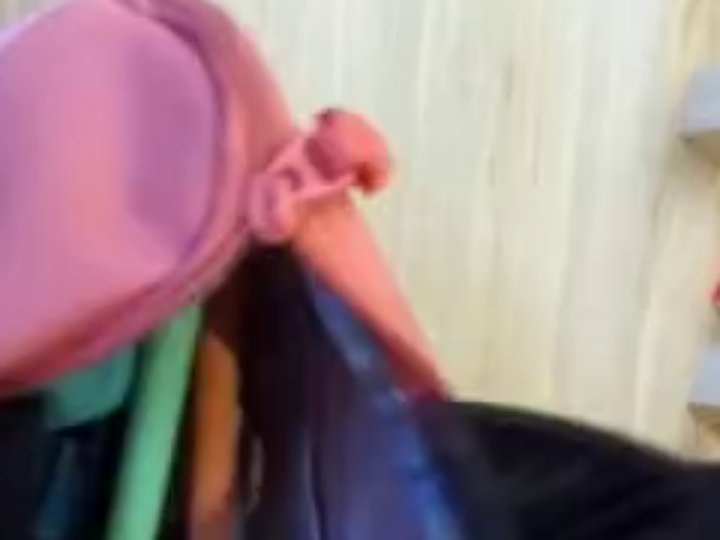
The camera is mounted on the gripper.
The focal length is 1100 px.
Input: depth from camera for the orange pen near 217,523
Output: 9.1in.
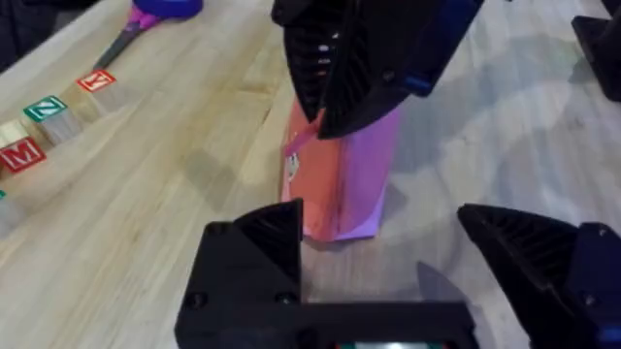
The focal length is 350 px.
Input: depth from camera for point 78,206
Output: 11.9in.
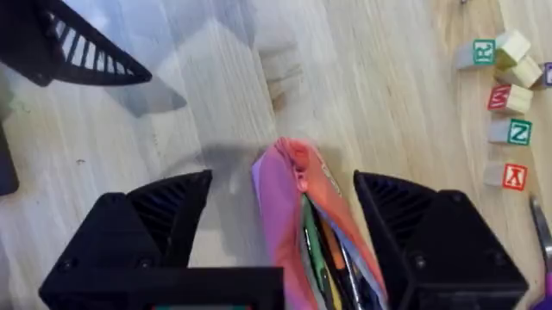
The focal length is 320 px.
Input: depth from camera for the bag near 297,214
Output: 11.5in.
